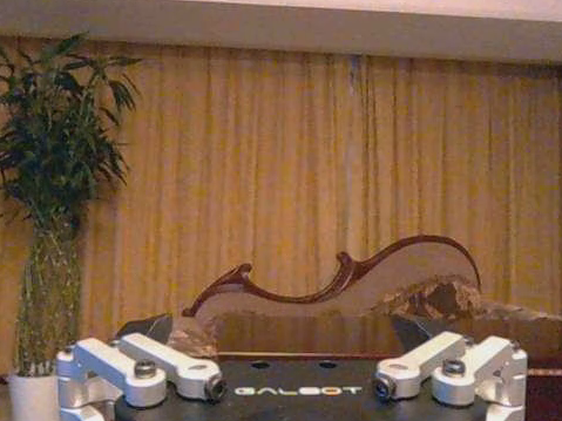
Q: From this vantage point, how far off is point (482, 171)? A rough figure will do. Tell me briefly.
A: The depth of point (482, 171) is 11 feet.
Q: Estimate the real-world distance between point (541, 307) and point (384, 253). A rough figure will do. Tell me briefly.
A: The 3D distance between point (541, 307) and point (384, 253) comes to 5 feet.
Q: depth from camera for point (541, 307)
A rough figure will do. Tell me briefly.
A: Point (541, 307) has a depth from the camera of 11 feet.
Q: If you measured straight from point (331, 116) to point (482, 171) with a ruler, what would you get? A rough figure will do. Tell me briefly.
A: The real-world distance between point (331, 116) and point (482, 171) is approximately 4 feet.
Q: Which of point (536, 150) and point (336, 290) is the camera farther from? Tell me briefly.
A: From the camera's viewpoint, the farther of point (536, 150) and point (336, 290) is point (536, 150).
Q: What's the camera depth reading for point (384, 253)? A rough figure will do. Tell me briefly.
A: The camera is separated from point (384, 253) by 9 feet.
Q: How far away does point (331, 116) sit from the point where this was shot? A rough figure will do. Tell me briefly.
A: The range from the camera to point (331, 116) is 11 feet.
